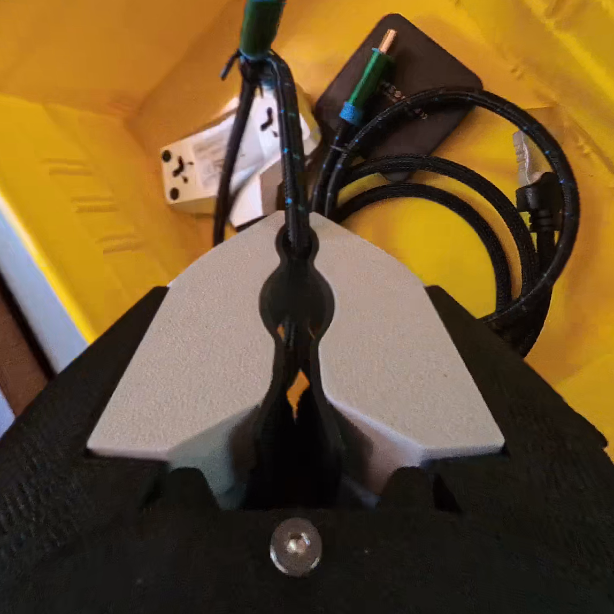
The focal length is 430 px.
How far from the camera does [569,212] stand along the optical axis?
6.76 inches

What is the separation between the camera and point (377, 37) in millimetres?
189

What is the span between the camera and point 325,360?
3.15 inches

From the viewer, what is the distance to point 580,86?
0.503 feet

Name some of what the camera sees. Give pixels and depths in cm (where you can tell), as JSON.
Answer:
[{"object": "braided HDMI cable", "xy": [290, 136]}, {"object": "switch", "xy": [415, 76], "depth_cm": 19.0}]

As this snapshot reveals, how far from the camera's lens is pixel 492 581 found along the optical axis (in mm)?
51

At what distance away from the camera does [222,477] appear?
74 mm
